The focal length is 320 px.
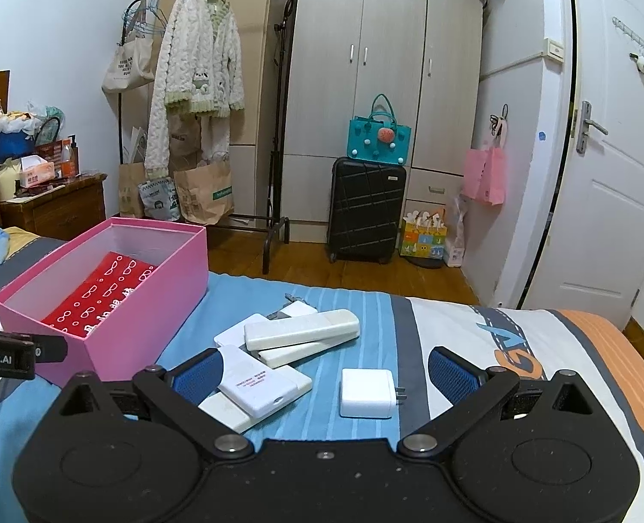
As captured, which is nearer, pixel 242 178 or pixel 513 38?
pixel 513 38

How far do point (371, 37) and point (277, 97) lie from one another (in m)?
0.691

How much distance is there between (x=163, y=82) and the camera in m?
1.098

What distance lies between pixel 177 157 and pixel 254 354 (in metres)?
1.674

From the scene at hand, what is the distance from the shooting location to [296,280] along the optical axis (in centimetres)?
148.7

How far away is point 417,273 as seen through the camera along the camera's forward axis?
166.8 cm

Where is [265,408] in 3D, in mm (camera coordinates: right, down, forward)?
(-51, 131, 260)

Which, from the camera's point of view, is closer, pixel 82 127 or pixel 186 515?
pixel 186 515

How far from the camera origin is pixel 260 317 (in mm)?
429

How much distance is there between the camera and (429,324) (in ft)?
1.420

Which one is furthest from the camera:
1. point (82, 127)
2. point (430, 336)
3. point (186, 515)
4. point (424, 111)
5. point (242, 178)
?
point (242, 178)

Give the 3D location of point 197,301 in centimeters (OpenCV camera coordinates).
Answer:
(-18.5, 5.8, 44.7)

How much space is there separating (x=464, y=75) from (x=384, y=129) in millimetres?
705

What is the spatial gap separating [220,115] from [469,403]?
1688mm

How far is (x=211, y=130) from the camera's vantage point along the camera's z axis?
1.577 metres

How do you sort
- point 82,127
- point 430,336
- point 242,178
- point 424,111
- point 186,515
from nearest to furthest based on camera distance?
point 186,515 < point 430,336 < point 82,127 < point 424,111 < point 242,178

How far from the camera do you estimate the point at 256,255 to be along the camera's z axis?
1.681m

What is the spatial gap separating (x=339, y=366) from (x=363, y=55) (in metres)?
1.692

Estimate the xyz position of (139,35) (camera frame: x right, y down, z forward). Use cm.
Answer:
(-97.6, -124.4, 118.4)

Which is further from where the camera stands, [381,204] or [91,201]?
[381,204]

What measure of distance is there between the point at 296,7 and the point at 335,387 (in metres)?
1.931

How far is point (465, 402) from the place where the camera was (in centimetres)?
6.7

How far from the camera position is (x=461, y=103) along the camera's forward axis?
1574 millimetres
